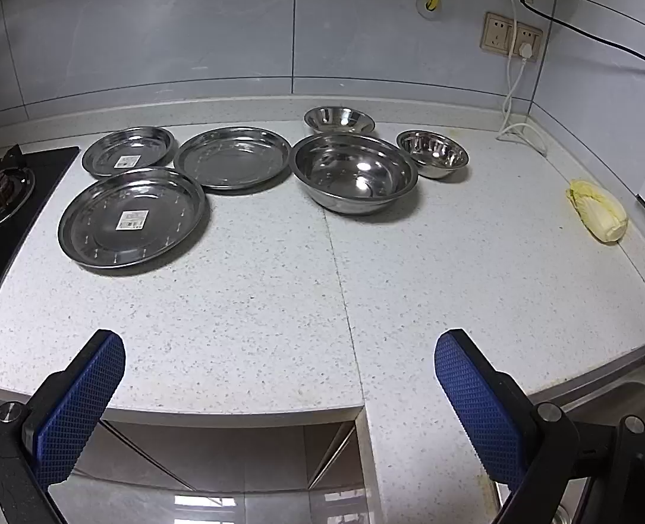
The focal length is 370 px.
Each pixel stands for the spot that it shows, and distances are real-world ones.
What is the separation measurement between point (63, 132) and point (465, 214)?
774 millimetres

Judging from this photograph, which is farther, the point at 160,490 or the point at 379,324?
the point at 160,490

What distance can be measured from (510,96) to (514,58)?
0.299 ft

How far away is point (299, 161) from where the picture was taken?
1.625 feet

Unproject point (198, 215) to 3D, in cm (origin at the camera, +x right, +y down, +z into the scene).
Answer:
(-15.6, -5.8, 43.7)

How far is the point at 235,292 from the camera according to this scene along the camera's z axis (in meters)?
0.377

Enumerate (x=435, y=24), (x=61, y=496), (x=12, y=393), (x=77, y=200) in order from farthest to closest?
(x=61, y=496) > (x=435, y=24) > (x=77, y=200) > (x=12, y=393)

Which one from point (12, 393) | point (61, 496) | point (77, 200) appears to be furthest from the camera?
point (61, 496)

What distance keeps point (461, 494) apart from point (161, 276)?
376 mm

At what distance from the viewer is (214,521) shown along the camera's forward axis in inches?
30.91

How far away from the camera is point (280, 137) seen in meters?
0.577

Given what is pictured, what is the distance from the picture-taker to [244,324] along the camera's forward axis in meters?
0.352

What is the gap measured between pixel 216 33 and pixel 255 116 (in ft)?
0.596

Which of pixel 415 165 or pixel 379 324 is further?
pixel 415 165

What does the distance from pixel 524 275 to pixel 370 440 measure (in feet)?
0.988

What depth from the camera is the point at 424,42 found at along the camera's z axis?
60.1 cm

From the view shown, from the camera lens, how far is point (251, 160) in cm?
56.0

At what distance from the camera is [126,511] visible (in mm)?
739

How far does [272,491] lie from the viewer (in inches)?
34.33

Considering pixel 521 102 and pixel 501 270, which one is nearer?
pixel 501 270

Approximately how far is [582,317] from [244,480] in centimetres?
90.8

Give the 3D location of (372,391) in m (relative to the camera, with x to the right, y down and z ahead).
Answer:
(0.047, 0.117, 0.316)

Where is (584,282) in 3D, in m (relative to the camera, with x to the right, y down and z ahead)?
(0.389, 0.041, 0.436)
